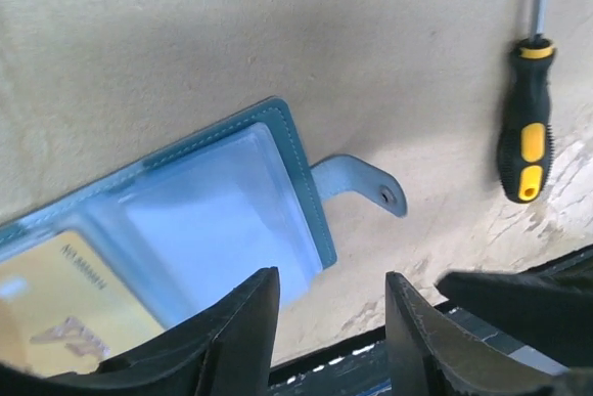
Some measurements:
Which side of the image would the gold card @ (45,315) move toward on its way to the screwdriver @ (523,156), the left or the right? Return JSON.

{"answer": "right"}

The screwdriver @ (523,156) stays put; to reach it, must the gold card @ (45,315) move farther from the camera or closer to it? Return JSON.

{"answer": "farther"}

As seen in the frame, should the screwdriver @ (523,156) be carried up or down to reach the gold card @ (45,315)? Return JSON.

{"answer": "down"}

